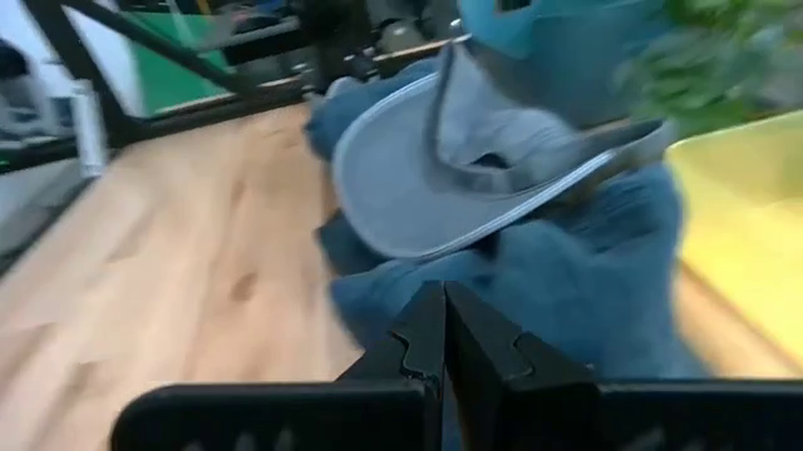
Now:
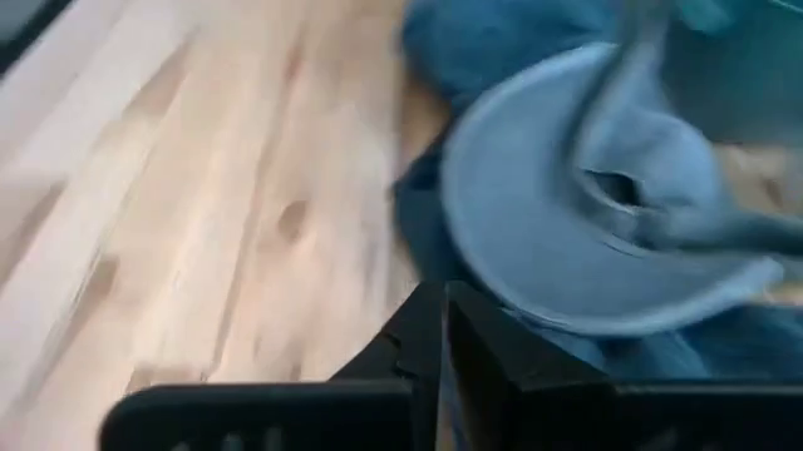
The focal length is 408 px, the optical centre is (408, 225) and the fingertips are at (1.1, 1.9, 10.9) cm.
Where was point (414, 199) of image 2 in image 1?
[332, 229]
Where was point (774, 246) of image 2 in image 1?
[609, 145]
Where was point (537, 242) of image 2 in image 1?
[424, 213]
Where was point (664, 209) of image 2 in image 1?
[526, 162]
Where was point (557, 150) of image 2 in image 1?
[425, 150]
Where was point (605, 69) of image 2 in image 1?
[441, 87]
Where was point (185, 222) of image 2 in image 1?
[151, 317]
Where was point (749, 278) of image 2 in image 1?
[588, 166]
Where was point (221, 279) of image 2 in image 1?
[182, 344]
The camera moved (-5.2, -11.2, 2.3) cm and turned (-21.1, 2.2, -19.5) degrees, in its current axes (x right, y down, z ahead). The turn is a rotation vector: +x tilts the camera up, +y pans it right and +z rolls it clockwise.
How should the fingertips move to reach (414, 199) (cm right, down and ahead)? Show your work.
In image 1: (332, 229)
Lens distortion: small
With the camera's turn undone = (332, 229) rotated by (21.1, -2.2, 19.5) degrees = (339, 43)
Parallax in y = 43 − 199 = -156 px
Pixels from centre = 43 − 225 = -182 px
Depth = (focal length × move down − pixels from centre × move ahead) ÷ parallax = (408 × (-11.2) − (-182) × 2.3) ÷ (-156) = (-4569.6 − (-418.6)) ÷ (-156) = -4151 ÷ (-156) = 26.6 cm
Right of the camera = (x − centre x) × depth ÷ focal length = (414 − 408) × 26.6 ÷ 408 = 0.4 cm
Down from the camera = (y − centre y) × depth ÷ focal length = (199 − 225) × 26.6 ÷ 408 = -1.7 cm
Offset = (right, down, depth) − fingertips = (0.4, -1.7, 26.6) − (1.1, 1.9, 10.9) = (-0.7, -3.6, 15.7) cm
Between the fingers? no
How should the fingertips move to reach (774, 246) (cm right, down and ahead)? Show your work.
In image 1: (609, 145)
Lens distortion: small
With the camera's turn undone = (609, 145) rotated by (21.1, -2.2, 19.5) degrees = (656, 58)
Parallax in y = 58 − 246 = -188 px
Pixels from centre = 58 − 225 = -167 px
Depth = (focal length × move down − pixels from centre × move ahead) ÷ parallax = (408 × (-11.2) − (-167) × 2.3) ÷ (-188) = (-4569.6 − (-384.1)) ÷ (-188) = -4185.5 ÷ (-188) = 22.3 cm
Right of the camera ≈ 20.3 cm
Down from the camera ≈ 1.1 cm
Offset = (right, down, depth) − fingertips = (20.3, 1.1, 22.3) − (1.1, 1.9, 10.9) = (19.2, -0.8, 11.4) cm
Between the fingers? no
